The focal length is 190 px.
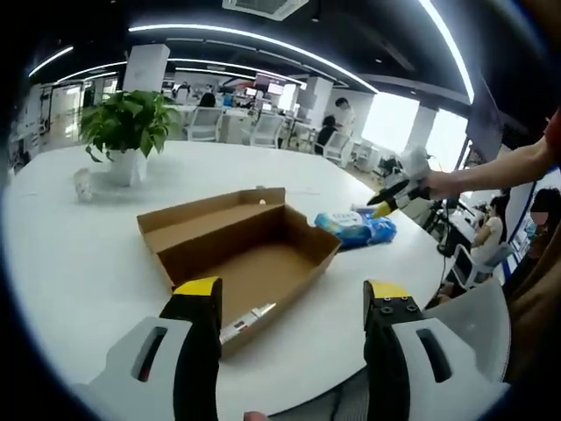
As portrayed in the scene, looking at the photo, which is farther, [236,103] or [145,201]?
[236,103]

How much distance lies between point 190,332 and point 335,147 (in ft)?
11.350

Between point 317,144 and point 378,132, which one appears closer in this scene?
point 317,144

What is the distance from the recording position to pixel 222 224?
30.6cm

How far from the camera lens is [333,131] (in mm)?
3116

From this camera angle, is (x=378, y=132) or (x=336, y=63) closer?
(x=336, y=63)

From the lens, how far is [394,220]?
2.369ft

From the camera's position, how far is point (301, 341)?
9.09 inches

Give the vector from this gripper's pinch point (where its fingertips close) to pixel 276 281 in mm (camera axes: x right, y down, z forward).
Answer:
(-19, 94, 202)

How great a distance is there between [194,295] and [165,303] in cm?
22.7

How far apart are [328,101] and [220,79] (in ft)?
13.113

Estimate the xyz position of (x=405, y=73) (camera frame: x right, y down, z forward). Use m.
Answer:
(3.034, -3.373, 3.200)

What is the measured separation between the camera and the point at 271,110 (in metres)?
3.371

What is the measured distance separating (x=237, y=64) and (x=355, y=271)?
694.6 centimetres

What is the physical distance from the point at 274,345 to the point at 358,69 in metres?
6.159

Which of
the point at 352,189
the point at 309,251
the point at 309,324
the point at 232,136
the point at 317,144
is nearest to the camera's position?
the point at 309,324

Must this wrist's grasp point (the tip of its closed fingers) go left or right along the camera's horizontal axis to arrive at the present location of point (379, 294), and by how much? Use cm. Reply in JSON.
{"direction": "right", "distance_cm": 5.2}

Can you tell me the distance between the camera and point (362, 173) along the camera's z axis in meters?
4.577

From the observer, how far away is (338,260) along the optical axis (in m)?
0.424

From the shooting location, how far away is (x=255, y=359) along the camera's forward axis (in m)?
0.189

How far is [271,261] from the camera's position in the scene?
0.366 m

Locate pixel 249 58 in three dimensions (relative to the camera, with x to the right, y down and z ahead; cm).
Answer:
(-128.5, -478.9, 467.1)

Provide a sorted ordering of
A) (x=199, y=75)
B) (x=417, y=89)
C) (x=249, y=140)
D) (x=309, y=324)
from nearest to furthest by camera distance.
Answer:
(x=309, y=324) → (x=249, y=140) → (x=417, y=89) → (x=199, y=75)

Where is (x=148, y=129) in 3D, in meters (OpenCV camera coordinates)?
(-0.394, -0.209, 0.384)

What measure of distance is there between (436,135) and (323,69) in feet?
13.062

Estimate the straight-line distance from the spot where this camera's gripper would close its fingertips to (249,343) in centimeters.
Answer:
18.3

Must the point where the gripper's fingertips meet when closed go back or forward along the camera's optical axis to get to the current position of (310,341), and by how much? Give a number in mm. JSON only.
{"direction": "forward", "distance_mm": 109}
